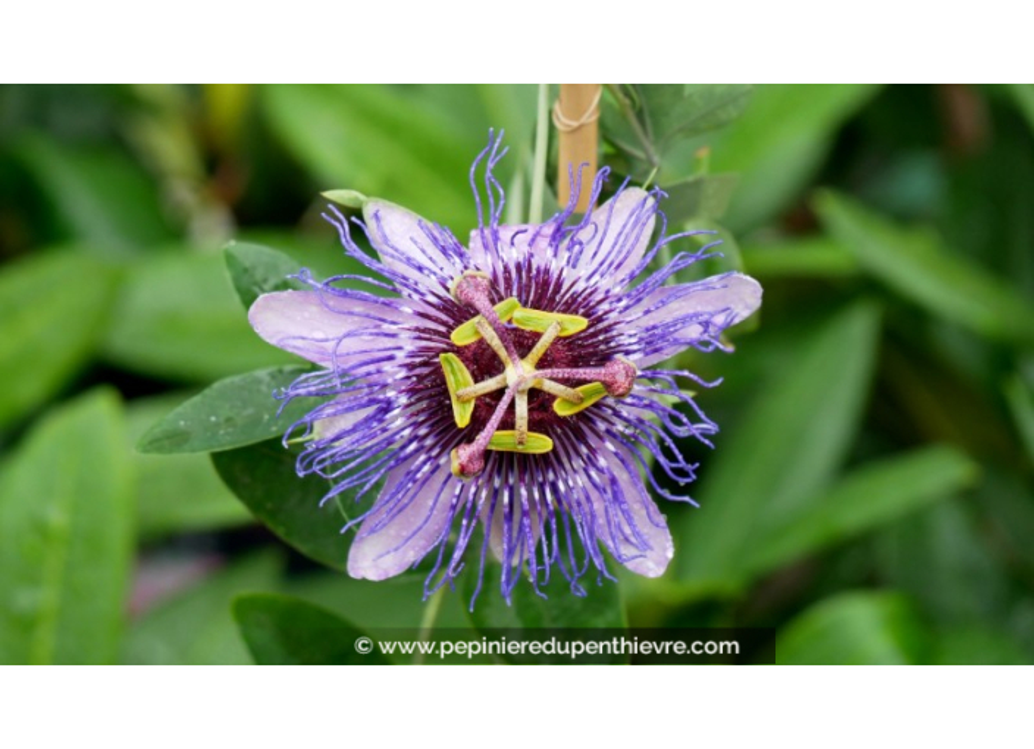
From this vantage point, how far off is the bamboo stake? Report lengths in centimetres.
31.2 centimeters

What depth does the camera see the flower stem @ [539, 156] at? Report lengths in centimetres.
31.9 centimeters

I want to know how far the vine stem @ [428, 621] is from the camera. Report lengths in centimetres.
33.3 centimeters

